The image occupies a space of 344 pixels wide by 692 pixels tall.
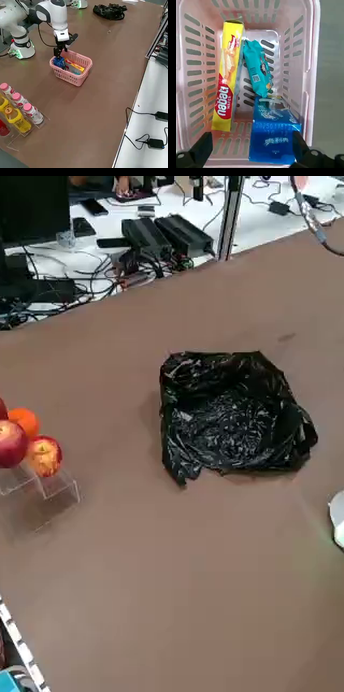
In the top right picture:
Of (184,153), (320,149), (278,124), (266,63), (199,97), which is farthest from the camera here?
(320,149)

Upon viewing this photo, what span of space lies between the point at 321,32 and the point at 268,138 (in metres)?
0.282

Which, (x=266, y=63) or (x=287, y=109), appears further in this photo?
(x=266, y=63)

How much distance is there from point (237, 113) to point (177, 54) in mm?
205

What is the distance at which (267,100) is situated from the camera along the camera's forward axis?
281 mm

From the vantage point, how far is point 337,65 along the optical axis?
1.089 ft

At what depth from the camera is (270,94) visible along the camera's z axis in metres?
0.338

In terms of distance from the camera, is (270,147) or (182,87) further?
(182,87)

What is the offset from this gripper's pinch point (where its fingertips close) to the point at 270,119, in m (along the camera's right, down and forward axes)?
(0.020, -0.011, 0.014)

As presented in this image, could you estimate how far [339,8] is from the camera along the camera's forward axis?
315mm

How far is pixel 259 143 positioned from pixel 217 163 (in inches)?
3.52

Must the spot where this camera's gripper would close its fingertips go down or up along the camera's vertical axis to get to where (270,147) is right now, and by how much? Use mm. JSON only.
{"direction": "down", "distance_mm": 22}

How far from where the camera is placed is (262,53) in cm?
29.6

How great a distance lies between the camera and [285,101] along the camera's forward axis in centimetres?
28.8

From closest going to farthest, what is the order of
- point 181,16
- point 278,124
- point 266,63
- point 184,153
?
1. point 184,153
2. point 278,124
3. point 181,16
4. point 266,63

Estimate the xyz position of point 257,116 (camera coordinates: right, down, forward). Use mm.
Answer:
(-3, 43, 177)

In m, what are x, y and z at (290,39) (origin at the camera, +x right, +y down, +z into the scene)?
(0.058, -0.084, 0.252)

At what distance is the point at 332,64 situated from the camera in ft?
1.089

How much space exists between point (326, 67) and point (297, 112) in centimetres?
17.8

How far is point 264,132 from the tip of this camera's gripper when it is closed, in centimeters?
1.5

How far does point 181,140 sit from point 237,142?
0.096 metres

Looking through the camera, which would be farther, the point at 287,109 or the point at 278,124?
the point at 287,109

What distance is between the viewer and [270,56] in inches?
12.88

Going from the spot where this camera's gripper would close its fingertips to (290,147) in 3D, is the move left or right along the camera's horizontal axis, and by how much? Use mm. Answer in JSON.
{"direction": "right", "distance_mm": 44}

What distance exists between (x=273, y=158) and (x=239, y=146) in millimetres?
97

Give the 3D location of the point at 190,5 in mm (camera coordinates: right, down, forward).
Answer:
(-101, -114, 197)

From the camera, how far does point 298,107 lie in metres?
0.215
